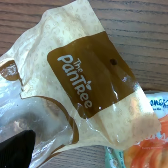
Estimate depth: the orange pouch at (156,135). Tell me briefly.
Maybe 13.4 cm.
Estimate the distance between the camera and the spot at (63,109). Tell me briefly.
The camera is 14.4 cm from the spot at (63,109).
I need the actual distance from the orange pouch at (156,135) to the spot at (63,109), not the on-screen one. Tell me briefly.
~9.0 cm
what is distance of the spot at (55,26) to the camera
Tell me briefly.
Around 15.4 cm.
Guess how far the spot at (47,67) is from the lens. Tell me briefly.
14.4 cm.
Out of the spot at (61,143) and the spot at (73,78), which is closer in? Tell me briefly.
The spot at (73,78) is closer to the camera.
